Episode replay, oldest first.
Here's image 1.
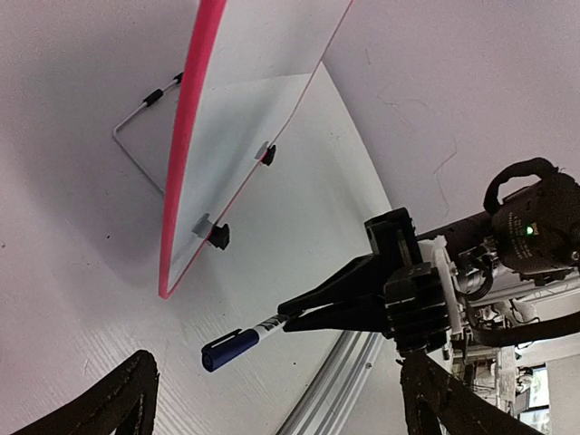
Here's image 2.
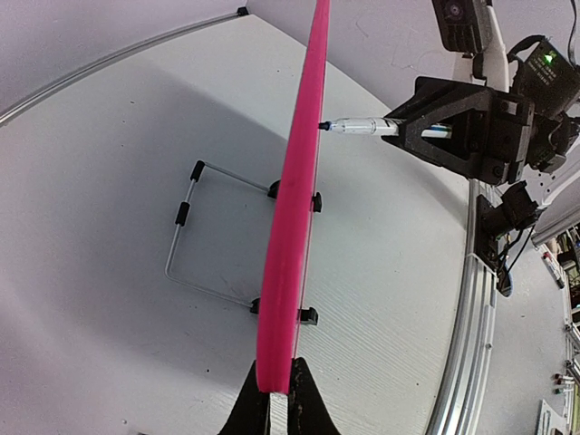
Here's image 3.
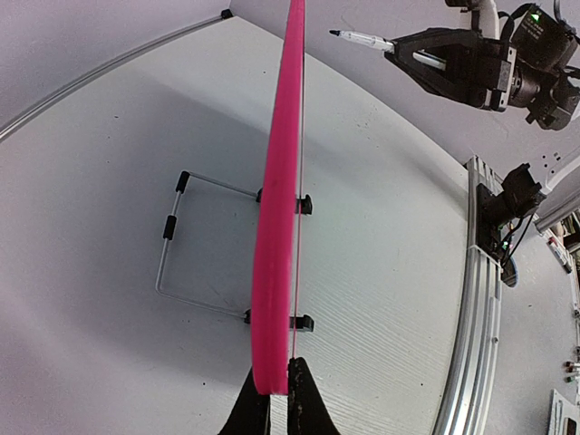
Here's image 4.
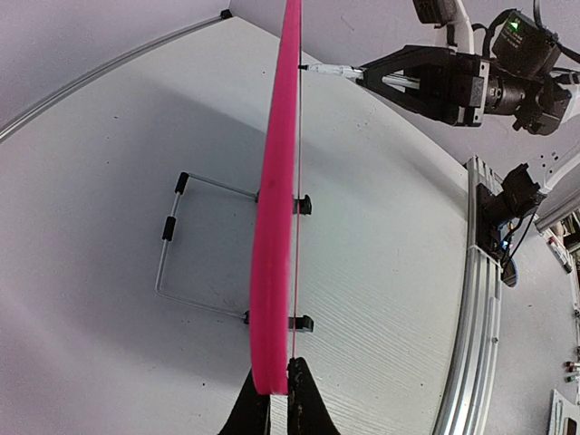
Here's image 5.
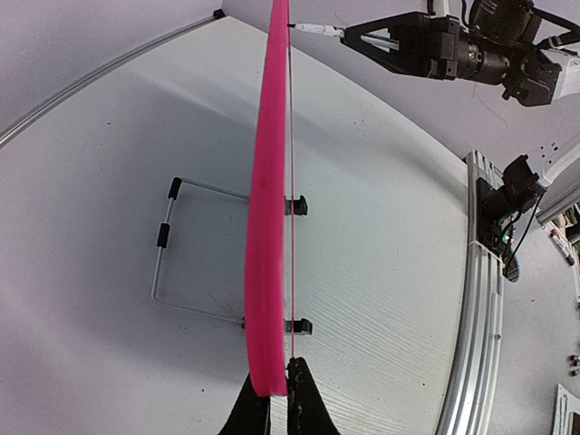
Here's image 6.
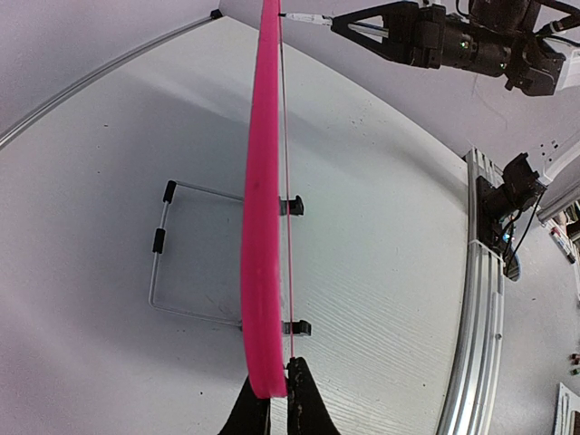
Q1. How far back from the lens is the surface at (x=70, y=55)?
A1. Around 38.1 centimetres.

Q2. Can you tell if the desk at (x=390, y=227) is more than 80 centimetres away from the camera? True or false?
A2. False.

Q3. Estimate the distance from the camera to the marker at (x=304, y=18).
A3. Approximately 27.1 centimetres.

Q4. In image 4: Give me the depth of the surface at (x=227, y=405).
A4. It's 26.0 centimetres away.

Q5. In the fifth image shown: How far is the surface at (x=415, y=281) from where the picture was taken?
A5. 42.0 centimetres, roughly.

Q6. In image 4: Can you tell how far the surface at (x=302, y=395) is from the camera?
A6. The camera is 7.0 centimetres from the surface at (x=302, y=395).

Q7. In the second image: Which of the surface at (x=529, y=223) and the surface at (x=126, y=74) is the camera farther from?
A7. The surface at (x=529, y=223) is more distant.

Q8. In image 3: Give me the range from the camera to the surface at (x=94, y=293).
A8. The surface at (x=94, y=293) sits about 26.8 centimetres away.

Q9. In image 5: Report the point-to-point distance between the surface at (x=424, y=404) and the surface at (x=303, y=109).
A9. 51.2 centimetres

